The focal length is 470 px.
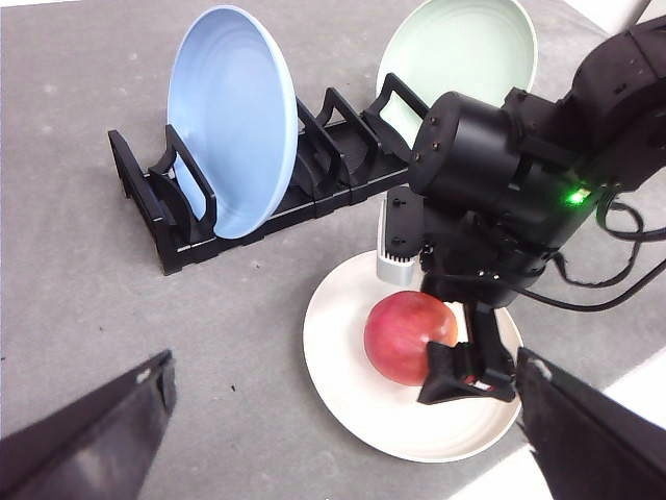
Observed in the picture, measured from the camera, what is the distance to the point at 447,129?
0.266m

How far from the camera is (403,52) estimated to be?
2.000 ft

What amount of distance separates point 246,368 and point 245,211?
145mm

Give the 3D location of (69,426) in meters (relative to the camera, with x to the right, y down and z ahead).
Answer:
(-0.050, 0.032, 0.086)

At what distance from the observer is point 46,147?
513mm

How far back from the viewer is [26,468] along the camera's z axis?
0.239 feet

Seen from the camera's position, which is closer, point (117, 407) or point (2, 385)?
point (117, 407)

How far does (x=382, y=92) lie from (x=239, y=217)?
267mm

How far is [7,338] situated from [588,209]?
17.37 inches

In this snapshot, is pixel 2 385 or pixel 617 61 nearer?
pixel 617 61

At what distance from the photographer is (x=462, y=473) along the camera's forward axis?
1.277ft

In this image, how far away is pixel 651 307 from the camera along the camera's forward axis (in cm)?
52.8

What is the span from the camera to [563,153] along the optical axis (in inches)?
9.88

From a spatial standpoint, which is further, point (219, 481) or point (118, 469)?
point (219, 481)

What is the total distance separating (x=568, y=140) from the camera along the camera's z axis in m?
0.251

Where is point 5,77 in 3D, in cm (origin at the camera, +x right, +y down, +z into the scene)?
(-40.7, -20.5, 56.4)

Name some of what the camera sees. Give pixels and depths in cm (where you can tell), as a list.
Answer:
- black rack [273,221]
- blue plate [230,116]: 45.9 cm

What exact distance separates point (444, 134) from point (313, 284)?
0.241 metres
